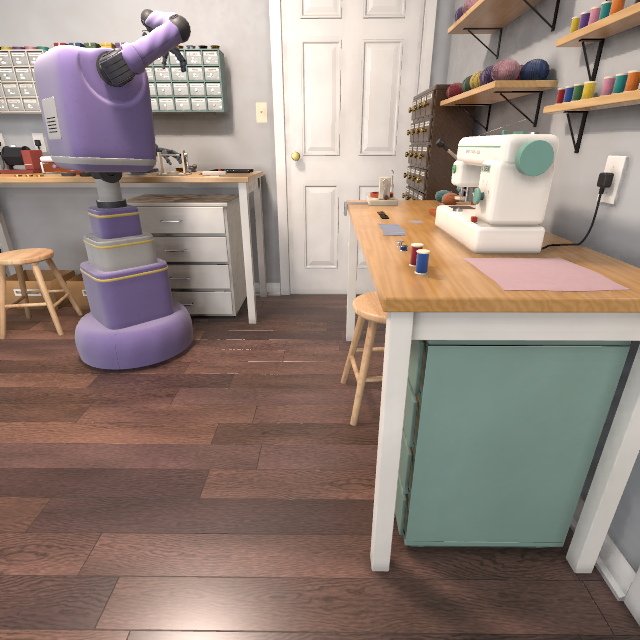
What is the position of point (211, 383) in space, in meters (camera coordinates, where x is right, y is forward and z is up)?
(-0.503, 1.878, -0.294)

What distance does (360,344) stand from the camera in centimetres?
224.3

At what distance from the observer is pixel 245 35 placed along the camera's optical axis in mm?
2369

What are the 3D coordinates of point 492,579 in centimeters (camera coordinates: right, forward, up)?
(43.8, 102.9, -65.9)

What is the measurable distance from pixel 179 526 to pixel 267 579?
31.5 cm

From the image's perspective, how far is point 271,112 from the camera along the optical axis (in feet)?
8.29

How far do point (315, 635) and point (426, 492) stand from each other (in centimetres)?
40.4

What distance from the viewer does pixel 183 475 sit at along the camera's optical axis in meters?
1.35

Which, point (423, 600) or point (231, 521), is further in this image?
point (231, 521)

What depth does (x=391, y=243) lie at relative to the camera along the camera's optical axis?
1.14 metres

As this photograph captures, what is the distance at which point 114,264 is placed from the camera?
1890 mm

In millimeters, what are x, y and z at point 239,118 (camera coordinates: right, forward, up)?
(-505, 2542, 1263)

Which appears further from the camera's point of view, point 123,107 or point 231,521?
point 123,107

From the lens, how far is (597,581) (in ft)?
3.36

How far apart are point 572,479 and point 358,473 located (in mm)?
626

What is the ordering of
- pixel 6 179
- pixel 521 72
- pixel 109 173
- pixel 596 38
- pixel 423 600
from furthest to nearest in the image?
pixel 6 179
pixel 109 173
pixel 521 72
pixel 596 38
pixel 423 600

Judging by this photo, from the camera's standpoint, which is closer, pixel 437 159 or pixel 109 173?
pixel 109 173

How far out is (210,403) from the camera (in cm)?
173.2

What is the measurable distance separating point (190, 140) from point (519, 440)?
253.9 centimetres

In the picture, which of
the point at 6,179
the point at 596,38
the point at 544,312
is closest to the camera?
the point at 544,312

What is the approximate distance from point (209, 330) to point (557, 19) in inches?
81.71

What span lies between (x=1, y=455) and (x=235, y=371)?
3.042ft

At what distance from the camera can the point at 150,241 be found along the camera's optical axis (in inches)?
77.85
